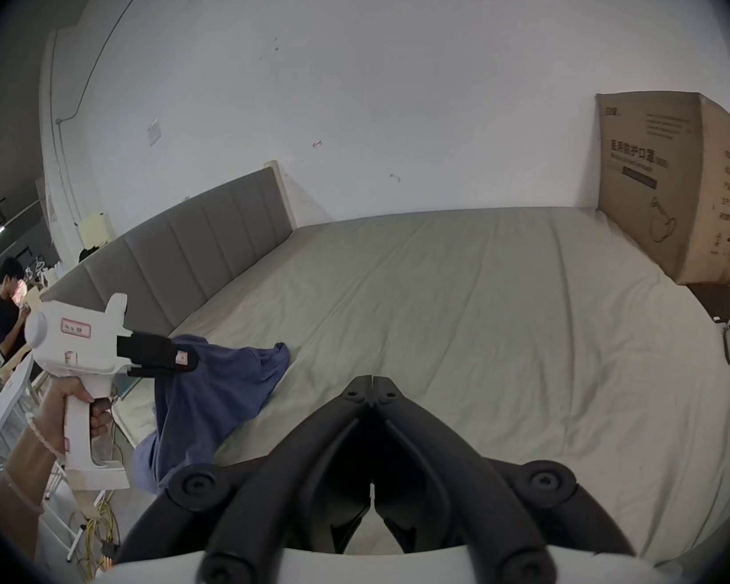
Tell me the distance from the viewpoint to pixel (298, 273). Tell me briefly.
Answer: Close to 80.2 cm.
What distance is pixel (226, 245) from the camera at? Tell me briefly.
Answer: Approximately 88.1 cm.
Which is closest to the camera between pixel (210, 264) and pixel (153, 241)? Tell me briefly.
Answer: Should be pixel (153, 241).
